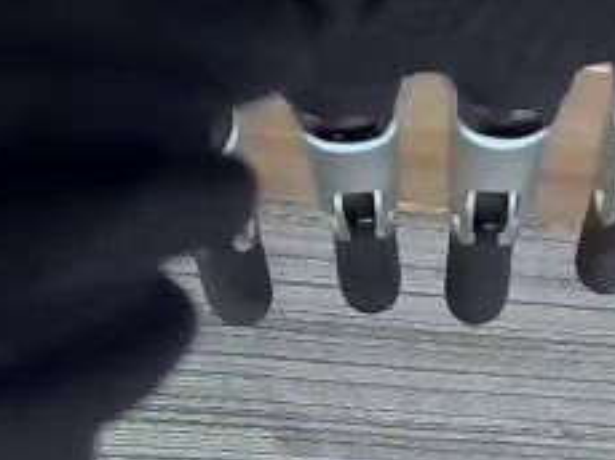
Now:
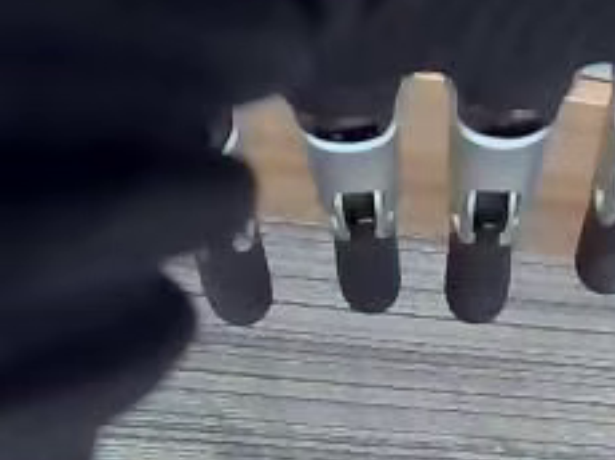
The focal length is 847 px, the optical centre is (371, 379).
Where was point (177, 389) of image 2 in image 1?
[235, 374]
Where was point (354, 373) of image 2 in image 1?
[410, 356]
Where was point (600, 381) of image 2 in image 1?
out of view
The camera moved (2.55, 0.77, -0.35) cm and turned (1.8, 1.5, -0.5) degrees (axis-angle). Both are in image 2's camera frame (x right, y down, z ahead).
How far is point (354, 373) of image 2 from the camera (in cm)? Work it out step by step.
Match in image 1: (410, 356)
Lens distortion: small
Corrected for the turn = (410, 356) rotated by (-1.8, -1.5, 0.5) degrees = (388, 383)
Disparity in x = 388 - 354 = 34 px
Pixels from centre = 388 - 371 = 17 px
Depth = (focal length × move right - pixels from centre × move ahead) / disparity = (847 × 2.55 - 17 × (-0.35)) / 34 = (2159.85 - (-5.95)) / 34 = 2165.8 / 34 = 63.7 cm
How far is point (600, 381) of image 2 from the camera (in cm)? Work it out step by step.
Match in image 1: out of view, so can't triangulate
Depth by eye ≈ 66.2 cm
